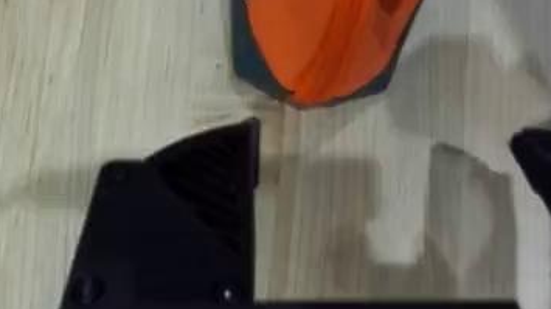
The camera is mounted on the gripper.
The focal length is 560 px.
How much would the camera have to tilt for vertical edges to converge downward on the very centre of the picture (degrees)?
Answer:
6
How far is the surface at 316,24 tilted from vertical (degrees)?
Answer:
29
